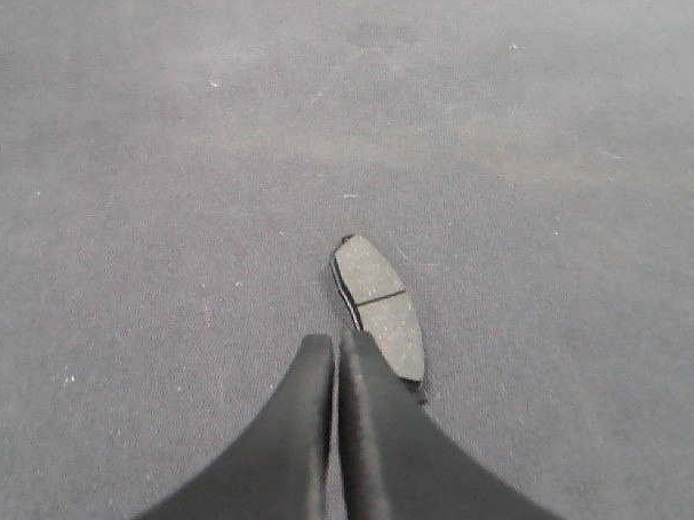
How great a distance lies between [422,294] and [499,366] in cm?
6.4

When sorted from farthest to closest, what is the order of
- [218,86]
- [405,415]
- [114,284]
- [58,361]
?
[218,86] → [114,284] → [58,361] → [405,415]

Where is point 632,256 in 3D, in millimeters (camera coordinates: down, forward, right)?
(-2, 367, 183)

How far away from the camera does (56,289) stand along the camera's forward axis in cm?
32.2

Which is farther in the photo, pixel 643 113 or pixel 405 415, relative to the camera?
pixel 643 113

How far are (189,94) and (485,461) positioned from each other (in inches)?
13.15

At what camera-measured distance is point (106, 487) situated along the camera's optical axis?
0.263 metres

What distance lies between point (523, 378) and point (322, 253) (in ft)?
0.455

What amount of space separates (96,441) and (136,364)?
0.137 feet

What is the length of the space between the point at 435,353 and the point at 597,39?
42.1 cm

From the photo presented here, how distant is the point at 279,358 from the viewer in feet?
1.002

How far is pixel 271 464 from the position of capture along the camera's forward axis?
0.237 ft

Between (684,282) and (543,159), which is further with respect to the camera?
(543,159)

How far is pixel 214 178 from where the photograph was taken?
1.258 ft

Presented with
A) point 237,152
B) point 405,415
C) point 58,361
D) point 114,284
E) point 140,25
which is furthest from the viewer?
point 140,25

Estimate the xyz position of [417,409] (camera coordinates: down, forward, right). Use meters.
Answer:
(0.023, 0.090, 0.011)

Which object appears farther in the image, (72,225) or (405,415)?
(72,225)

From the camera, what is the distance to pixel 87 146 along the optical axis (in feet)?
1.294

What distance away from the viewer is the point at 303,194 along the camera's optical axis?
1.250 feet

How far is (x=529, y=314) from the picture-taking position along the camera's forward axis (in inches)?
13.71

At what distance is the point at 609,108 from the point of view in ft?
1.651

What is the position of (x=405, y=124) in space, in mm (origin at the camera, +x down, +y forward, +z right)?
(-106, 433, 45)

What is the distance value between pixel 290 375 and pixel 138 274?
262mm
